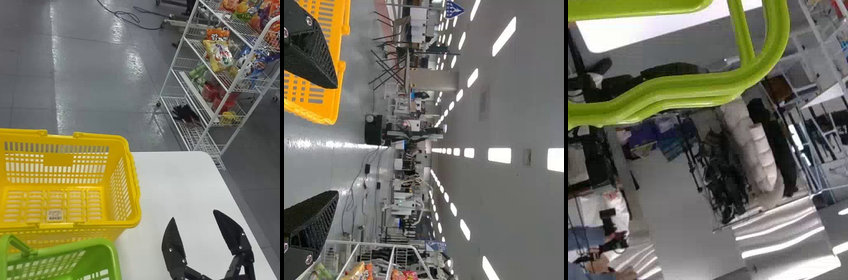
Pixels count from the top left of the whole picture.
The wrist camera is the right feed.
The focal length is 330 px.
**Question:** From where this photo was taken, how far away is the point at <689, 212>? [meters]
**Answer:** Around 4.878 meters.

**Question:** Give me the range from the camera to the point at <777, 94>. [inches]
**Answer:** 157.1 inches or so.

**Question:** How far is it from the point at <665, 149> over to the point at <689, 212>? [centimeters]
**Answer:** Estimated: 110.2 centimeters.

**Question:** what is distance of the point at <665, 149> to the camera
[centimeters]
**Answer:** Around 438.6 centimeters.

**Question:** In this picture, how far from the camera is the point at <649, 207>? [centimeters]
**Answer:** Estimated at 487.0 centimeters.

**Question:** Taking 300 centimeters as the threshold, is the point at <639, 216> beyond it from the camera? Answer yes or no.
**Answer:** Yes.

